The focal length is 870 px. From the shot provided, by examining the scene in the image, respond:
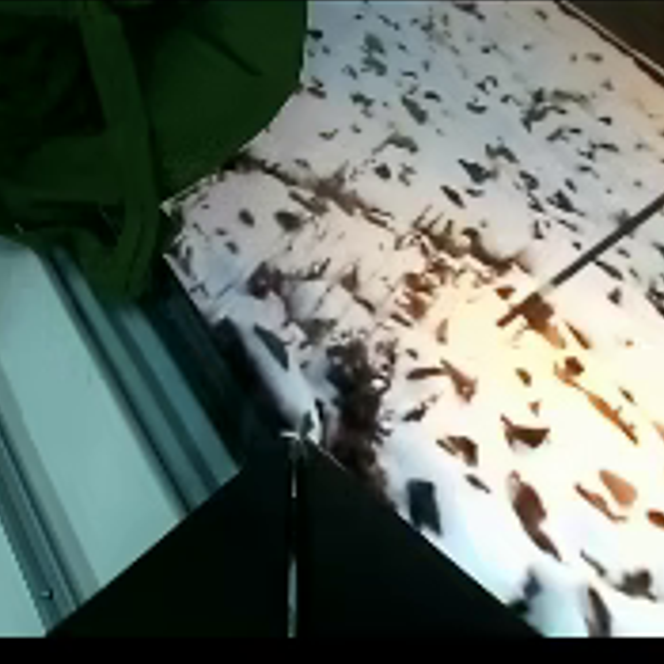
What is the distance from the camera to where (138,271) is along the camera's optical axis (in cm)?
56.5

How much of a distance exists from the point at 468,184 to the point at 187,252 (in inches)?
7.41

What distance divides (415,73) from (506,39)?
58 millimetres

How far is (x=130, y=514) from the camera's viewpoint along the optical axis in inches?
20.20

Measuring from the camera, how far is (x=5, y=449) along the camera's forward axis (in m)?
0.572

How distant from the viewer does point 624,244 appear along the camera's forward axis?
0.463 m

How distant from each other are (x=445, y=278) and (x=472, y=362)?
5.4cm

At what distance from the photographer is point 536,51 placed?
536 millimetres

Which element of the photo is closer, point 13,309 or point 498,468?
point 498,468

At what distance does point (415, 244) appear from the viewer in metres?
0.509

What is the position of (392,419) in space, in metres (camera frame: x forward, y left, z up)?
(0.470, -0.033, -0.047)

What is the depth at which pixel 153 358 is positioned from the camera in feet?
1.822

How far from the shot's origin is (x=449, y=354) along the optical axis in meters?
0.474

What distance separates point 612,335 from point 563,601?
0.440 ft

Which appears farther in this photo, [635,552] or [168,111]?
[168,111]

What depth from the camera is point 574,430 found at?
0.433 m

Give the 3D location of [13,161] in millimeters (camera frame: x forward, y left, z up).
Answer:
(595, 219, 118)

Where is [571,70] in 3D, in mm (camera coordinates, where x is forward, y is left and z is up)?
(522, -139, 152)

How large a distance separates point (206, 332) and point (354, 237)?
4.34 inches

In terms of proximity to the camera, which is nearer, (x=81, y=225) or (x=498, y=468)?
(x=498, y=468)

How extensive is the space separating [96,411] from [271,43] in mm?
262
